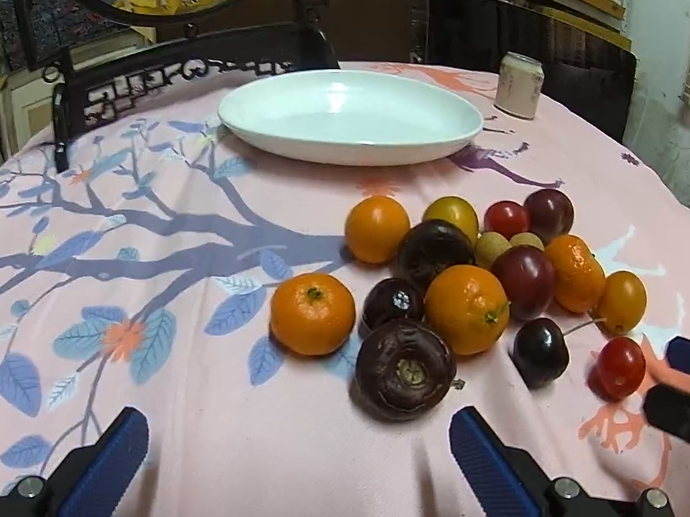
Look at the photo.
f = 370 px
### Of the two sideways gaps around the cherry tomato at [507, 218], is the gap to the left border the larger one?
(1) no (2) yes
(2) yes

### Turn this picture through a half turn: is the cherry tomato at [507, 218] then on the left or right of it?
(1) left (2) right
(1) left

